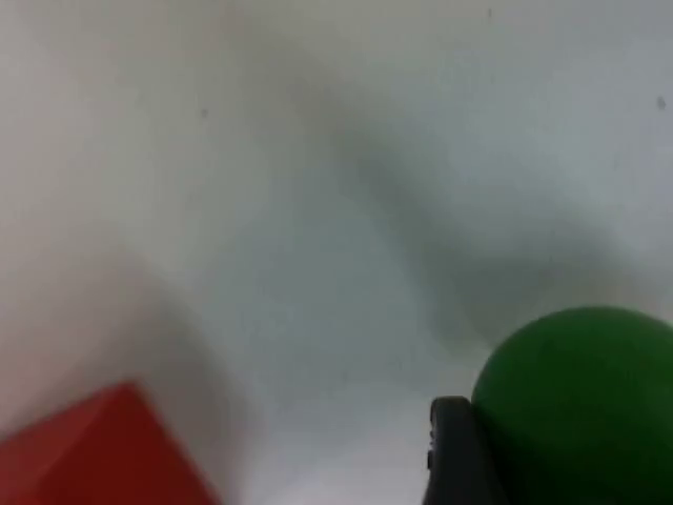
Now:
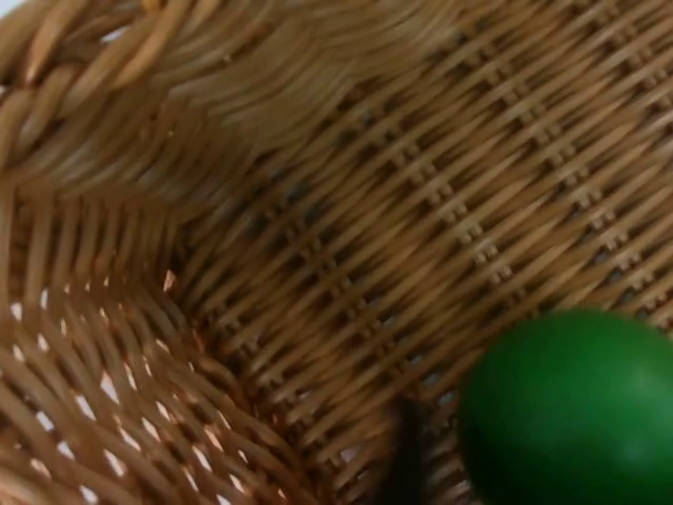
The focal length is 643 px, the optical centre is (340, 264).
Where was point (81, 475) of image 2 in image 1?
out of view
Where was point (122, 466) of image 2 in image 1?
out of view
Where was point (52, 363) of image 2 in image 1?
out of view
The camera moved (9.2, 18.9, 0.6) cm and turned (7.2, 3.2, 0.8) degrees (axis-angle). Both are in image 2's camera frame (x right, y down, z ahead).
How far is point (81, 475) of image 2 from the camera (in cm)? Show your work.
Match in image 1: out of view, so can't triangulate
Depth by eye: about 9.6 cm
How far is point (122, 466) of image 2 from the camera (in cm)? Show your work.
Match in image 1: out of view, so can't triangulate
Depth by eye: about 10.4 cm
